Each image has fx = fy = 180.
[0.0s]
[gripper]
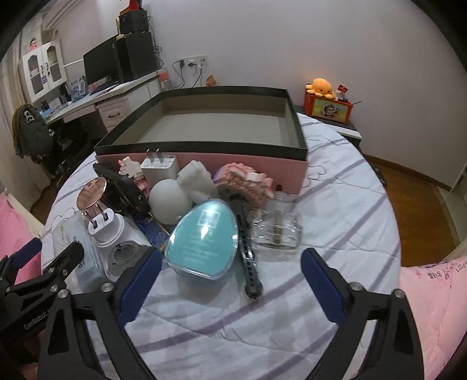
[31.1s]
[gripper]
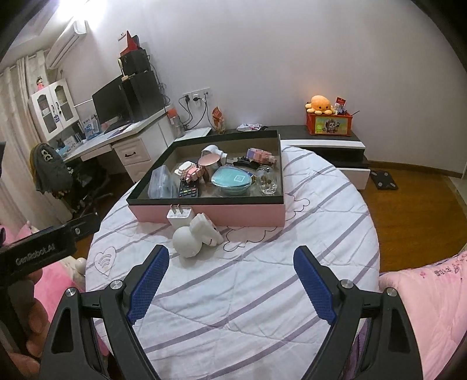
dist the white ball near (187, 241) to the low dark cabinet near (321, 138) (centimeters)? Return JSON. {"value_cm": 118.9}
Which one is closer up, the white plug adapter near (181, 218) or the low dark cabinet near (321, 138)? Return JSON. {"value": "white plug adapter"}
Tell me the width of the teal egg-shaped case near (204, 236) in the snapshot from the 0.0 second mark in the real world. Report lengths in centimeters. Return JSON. {"value_cm": 5.3}
